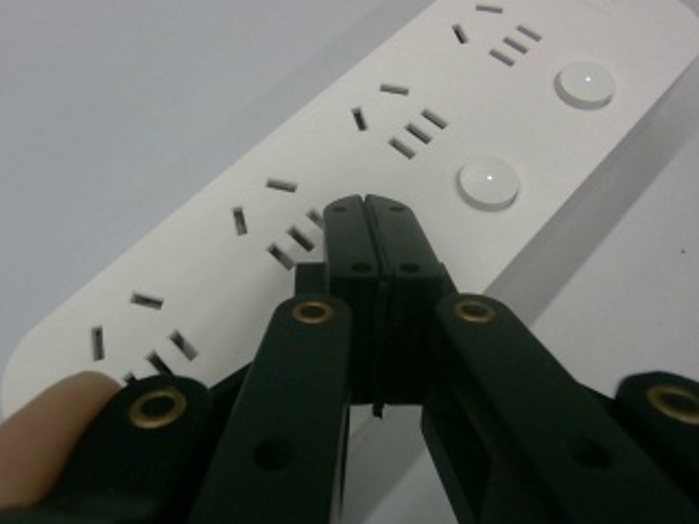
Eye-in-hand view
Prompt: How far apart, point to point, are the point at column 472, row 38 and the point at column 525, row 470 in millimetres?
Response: 124

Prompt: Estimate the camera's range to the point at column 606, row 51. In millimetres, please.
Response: 137

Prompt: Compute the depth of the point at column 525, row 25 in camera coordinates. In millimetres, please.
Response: 140

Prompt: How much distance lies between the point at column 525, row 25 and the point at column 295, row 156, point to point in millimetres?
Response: 79

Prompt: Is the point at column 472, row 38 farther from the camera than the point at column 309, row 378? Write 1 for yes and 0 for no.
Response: 1

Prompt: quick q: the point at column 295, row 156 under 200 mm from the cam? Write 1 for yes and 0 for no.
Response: 1

